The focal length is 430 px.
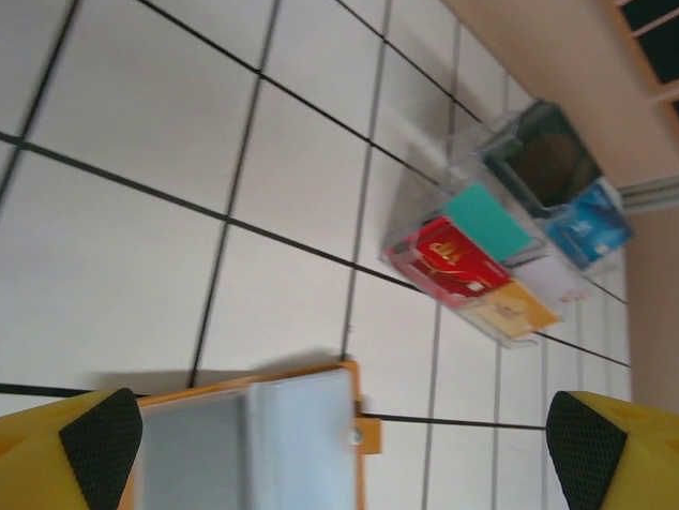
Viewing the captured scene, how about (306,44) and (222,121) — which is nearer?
(222,121)

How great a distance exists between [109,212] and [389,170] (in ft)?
0.68

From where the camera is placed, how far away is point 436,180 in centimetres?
37.9

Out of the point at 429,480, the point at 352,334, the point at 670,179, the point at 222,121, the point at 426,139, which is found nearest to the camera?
the point at 222,121

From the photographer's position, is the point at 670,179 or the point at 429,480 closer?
the point at 429,480

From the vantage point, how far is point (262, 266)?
0.25 meters

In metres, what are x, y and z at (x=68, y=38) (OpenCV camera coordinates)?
(-0.128, -0.103, 0.198)

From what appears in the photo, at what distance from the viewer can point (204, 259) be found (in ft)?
0.75

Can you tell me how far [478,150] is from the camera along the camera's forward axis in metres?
0.29

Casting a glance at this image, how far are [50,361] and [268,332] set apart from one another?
108mm

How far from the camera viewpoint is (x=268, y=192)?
0.26 m

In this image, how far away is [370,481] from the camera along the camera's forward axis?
284mm

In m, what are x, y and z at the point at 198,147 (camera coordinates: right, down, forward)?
(-0.078, -0.060, 0.234)

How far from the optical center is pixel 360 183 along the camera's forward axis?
0.32m

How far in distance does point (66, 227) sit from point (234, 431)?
4.97 inches

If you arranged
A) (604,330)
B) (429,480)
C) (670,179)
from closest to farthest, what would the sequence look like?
(429,480), (604,330), (670,179)

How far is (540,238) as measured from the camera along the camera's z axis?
0.34 metres

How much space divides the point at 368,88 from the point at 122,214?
0.706 feet

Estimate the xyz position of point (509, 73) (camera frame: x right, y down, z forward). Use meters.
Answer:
(0.207, -0.221, 0.513)

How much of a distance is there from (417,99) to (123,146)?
0.26 m

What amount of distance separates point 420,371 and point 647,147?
0.59 meters

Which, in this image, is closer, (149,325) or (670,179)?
(149,325)

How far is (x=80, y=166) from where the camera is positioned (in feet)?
0.64
